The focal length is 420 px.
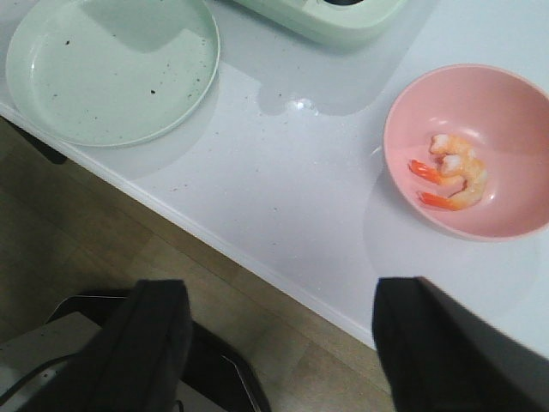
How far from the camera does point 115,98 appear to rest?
0.374 m

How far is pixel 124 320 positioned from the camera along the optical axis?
9.8 centimetres

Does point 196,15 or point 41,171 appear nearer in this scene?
point 196,15

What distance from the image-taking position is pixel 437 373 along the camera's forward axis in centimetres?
8.0

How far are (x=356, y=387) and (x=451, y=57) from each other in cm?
86.7

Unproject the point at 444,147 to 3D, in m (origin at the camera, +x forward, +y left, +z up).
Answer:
(0.343, -0.139, 0.039)

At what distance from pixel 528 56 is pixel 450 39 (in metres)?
0.071

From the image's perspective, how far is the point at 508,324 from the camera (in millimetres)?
317

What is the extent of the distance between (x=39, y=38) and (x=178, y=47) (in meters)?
0.130

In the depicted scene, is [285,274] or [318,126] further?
[318,126]

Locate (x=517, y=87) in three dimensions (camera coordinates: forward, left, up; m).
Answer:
(0.316, -0.182, 0.080)

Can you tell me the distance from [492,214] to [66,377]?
0.319 m

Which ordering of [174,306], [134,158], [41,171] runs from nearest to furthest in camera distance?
[174,306] < [134,158] < [41,171]

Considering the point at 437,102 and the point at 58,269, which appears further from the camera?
the point at 58,269

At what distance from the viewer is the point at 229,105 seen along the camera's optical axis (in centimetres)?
37.6

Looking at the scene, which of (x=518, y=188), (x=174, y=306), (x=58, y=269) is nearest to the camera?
(x=174, y=306)

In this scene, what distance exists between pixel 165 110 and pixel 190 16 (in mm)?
98

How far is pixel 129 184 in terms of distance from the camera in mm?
355

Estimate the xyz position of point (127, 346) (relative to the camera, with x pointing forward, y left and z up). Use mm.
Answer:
(89, 30, -31)

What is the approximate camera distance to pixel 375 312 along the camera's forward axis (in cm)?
11.1

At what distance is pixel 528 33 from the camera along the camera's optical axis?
1.303 ft

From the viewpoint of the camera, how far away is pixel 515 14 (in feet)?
1.324

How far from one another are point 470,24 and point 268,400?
912 millimetres
